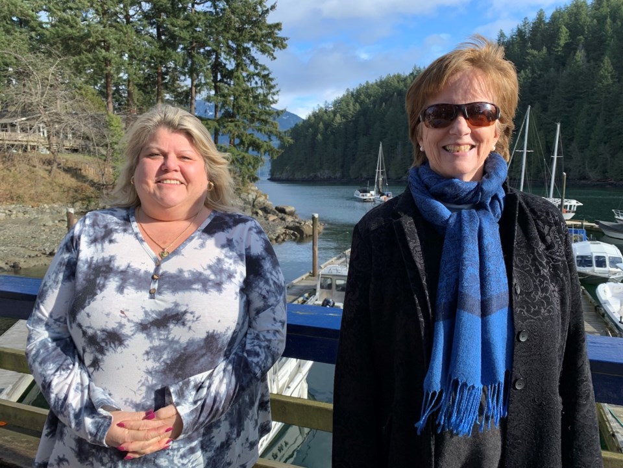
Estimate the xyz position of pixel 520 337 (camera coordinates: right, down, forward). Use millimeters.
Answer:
(538, 264, 1147)

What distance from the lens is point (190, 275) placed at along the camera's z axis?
143 centimetres

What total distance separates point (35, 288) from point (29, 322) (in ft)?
2.07

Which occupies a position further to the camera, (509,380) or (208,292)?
(208,292)

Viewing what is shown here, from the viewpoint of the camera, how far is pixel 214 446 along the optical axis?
1.43m

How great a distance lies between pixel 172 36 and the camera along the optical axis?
75.4 ft

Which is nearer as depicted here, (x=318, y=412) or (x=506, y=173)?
(x=506, y=173)

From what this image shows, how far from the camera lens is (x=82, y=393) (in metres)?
1.36

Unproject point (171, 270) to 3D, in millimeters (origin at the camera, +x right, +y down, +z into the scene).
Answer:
(-448, 117, 1431)

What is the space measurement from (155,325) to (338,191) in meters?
72.1

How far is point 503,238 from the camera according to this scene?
1.26 meters

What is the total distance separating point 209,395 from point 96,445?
0.38 meters

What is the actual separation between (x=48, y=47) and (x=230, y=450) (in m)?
23.2

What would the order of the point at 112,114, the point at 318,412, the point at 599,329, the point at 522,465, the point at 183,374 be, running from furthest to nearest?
1. the point at 112,114
2. the point at 599,329
3. the point at 318,412
4. the point at 183,374
5. the point at 522,465

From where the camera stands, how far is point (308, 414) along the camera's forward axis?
181 cm

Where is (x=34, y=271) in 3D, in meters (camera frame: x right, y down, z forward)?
(-10.34, 1.39, 16.64)

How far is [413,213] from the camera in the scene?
4.23ft

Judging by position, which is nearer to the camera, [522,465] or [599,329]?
[522,465]

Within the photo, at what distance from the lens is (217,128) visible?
23875 mm

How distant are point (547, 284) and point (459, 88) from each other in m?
0.59

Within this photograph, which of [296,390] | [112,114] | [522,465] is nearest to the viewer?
[522,465]

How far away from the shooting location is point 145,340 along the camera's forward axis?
1.37 meters

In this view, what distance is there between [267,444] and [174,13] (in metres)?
22.3
